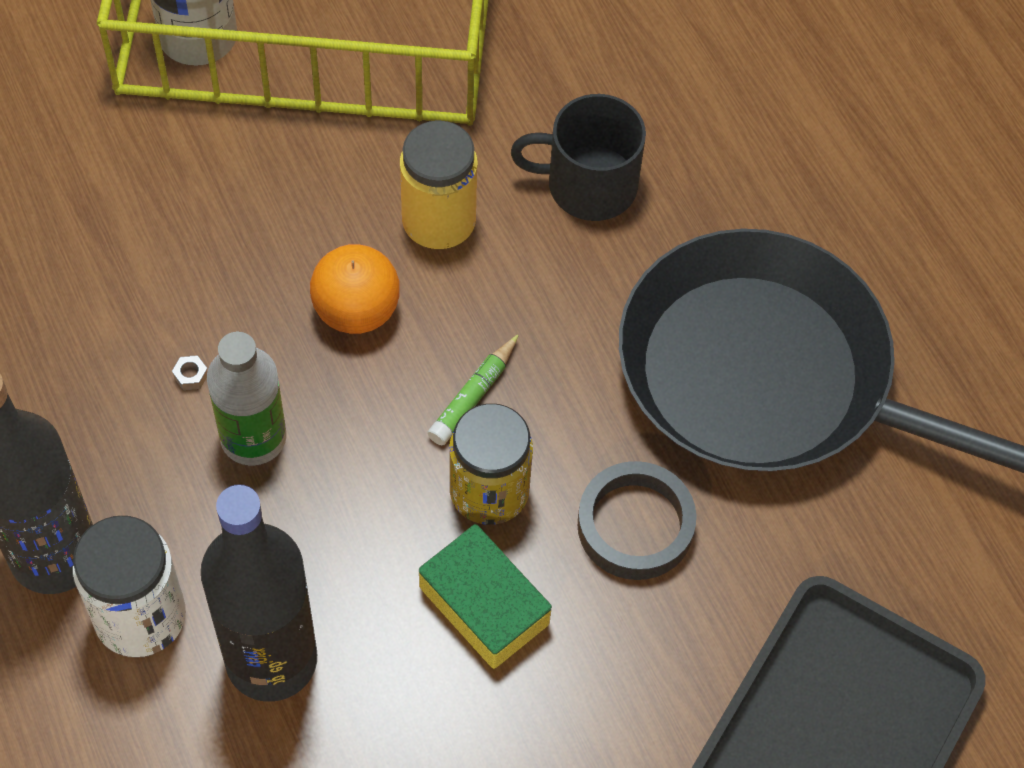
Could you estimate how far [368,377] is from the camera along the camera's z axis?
178.8 cm

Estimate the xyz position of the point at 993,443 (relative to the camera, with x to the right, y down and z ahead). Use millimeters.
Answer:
(404, 50, 1705)

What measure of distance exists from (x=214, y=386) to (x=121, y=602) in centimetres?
19.7

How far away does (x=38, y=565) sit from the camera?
1630 mm

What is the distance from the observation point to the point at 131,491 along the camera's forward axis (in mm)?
1731

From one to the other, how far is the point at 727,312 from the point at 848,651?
33.2cm

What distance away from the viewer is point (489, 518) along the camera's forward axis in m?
1.708

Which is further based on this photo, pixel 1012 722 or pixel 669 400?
pixel 669 400

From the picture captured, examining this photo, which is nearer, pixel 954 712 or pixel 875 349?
pixel 954 712

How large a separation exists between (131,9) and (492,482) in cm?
64.1

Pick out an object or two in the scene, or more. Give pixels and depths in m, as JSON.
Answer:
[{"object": "nut", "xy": [187, 365], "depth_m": 1.781}, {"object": "sponge", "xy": [484, 596], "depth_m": 1.653}]

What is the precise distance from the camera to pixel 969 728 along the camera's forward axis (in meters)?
1.653

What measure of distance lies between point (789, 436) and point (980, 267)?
0.846ft

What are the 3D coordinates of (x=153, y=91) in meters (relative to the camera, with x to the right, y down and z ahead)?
(-0.337, -0.275, 1.913)

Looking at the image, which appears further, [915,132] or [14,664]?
[915,132]

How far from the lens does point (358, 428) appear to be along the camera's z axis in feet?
5.790

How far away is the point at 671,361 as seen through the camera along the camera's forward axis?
180.0 centimetres

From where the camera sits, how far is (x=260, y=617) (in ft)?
4.871
